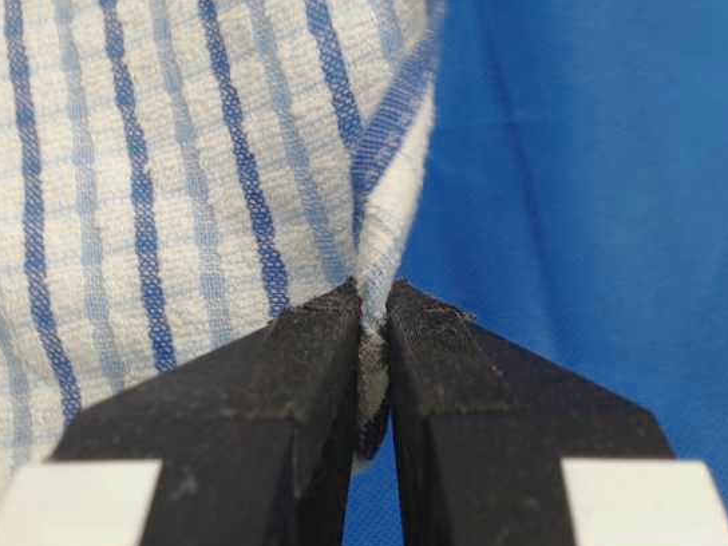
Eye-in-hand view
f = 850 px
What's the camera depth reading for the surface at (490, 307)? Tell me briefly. From where the picture was taken, the surface at (490, 307) is about 20 cm away.
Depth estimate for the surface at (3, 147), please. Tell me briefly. The camera sees the surface at (3, 147) at a depth of 20 cm.
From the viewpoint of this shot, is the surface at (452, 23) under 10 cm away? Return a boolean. False
